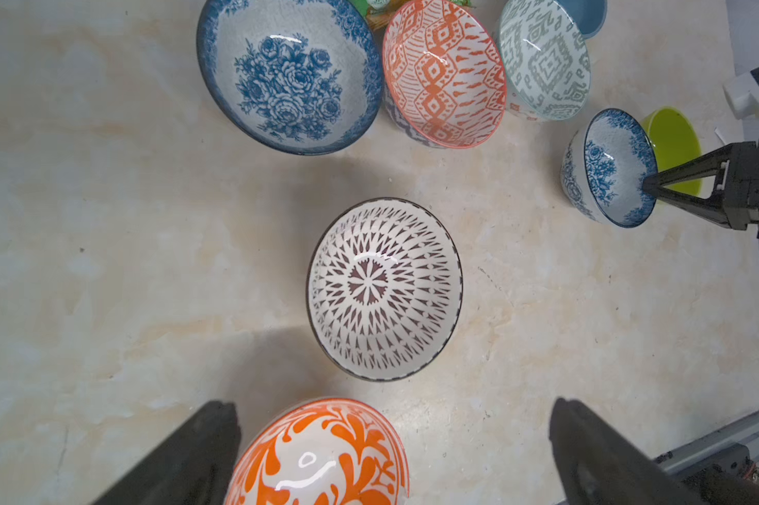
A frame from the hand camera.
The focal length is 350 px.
- How far does the blue-floral bowl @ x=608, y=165 lie from the point of view of this shot?
- About 37.9 cm from the camera.
- Does the blue-floral bowl sit on the left-hand side of the gripper in this picture?
- Nope.
